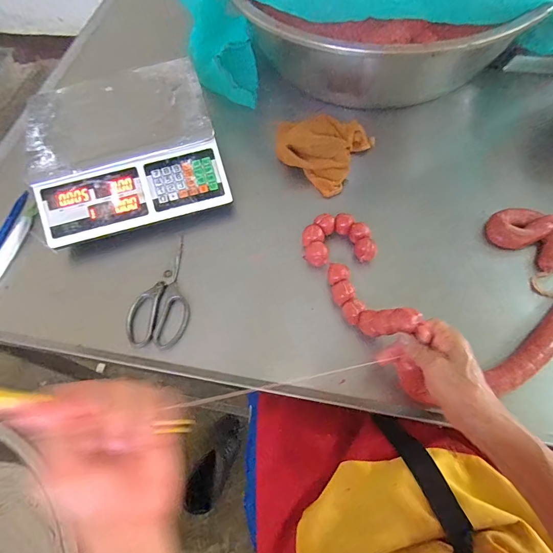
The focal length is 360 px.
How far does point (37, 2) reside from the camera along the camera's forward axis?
1973 mm

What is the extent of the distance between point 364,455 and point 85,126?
27.62 inches

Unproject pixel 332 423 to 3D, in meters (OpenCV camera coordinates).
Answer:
(0.084, 0.222, 0.545)

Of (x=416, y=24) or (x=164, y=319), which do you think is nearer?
(x=164, y=319)

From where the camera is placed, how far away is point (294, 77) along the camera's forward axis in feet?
2.482

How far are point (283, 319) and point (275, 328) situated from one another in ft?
0.078

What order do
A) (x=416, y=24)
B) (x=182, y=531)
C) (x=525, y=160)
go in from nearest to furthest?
(x=416, y=24), (x=525, y=160), (x=182, y=531)

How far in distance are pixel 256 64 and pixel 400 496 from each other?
851 millimetres

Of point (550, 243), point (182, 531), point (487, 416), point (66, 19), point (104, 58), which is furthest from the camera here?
point (66, 19)

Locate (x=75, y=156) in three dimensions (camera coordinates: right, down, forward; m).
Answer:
(-0.329, -0.197, 0.596)

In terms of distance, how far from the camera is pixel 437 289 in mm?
658

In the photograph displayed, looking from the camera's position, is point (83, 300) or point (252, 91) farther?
point (252, 91)

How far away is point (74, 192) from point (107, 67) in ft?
1.647

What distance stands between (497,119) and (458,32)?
22.5 cm

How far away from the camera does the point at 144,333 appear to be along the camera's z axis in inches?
22.17

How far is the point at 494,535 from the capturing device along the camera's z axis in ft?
1.263

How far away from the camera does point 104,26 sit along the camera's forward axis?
3.237 ft

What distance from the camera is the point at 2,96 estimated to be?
2.039 meters

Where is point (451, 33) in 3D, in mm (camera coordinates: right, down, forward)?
(306, -426, 636)

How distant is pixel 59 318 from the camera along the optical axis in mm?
669

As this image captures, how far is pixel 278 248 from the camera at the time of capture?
69.8cm

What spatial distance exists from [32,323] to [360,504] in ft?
1.985
